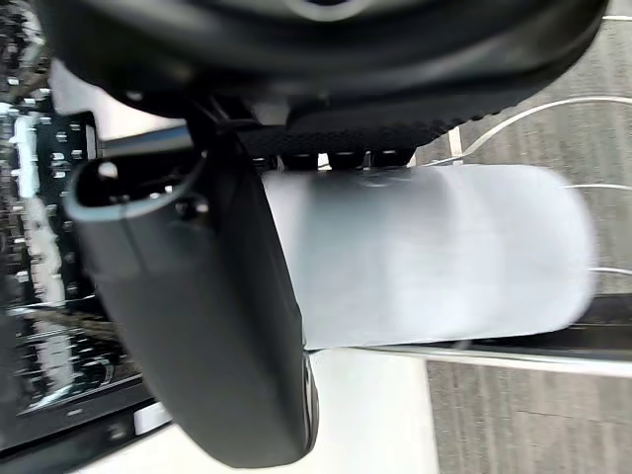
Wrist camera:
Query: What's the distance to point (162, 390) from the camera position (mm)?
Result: Estimated at 60 mm.
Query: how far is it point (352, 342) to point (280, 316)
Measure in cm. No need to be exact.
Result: About 4 cm.
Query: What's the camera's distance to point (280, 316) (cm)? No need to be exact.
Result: The camera is 7 cm from point (280, 316).
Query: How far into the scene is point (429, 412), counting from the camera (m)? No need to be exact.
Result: Around 0.60 m.
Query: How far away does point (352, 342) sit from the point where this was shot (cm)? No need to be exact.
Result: I'd estimate 10 cm.
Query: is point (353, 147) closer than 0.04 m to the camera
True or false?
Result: false
